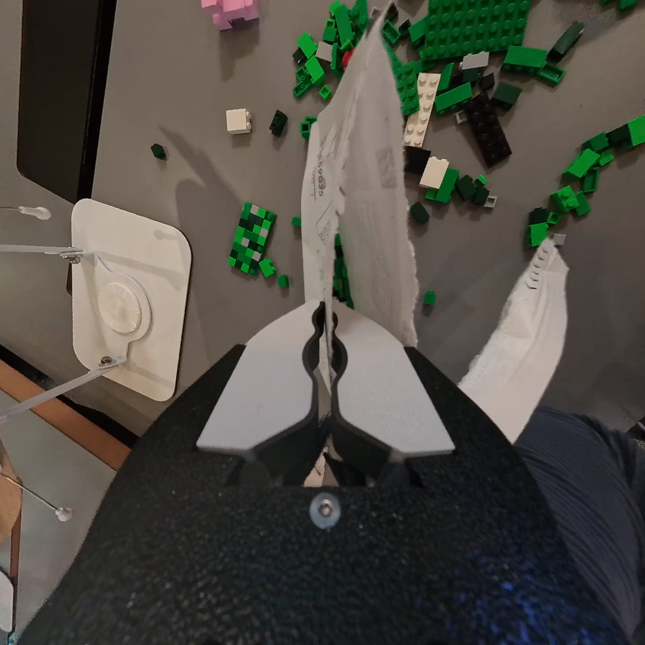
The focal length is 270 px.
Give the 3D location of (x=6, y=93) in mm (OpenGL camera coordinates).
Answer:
(-360, 261, -309)

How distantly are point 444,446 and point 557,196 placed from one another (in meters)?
0.227

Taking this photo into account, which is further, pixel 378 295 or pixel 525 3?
pixel 525 3

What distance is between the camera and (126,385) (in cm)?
36.8

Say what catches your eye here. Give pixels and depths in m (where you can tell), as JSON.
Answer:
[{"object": "torn paper bag", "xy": [366, 195], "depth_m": 0.097}, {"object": "small checkered green build", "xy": [253, 237], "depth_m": 0.268}, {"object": "dark blue sleeve", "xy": [575, 488], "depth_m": 0.176}, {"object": "green baseplate", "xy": [474, 28], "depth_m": 0.186}, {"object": "grey table", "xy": [195, 87], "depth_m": 0.253}, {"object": "clear disc", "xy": [125, 300]}]

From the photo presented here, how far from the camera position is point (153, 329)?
0.332 meters

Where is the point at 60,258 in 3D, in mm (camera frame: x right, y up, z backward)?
(-338, 83, -350)

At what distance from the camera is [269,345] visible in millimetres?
96

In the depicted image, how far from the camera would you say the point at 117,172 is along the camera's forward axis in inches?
11.69

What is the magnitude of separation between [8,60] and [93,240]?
0.204 meters

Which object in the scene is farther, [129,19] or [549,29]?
[129,19]

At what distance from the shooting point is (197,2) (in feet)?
0.772

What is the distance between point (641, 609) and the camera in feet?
0.521

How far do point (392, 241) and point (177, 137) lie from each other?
287mm

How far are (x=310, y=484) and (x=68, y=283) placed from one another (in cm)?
40.6

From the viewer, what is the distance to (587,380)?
0.226 m

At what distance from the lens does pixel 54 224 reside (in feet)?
1.110

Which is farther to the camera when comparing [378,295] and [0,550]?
[0,550]
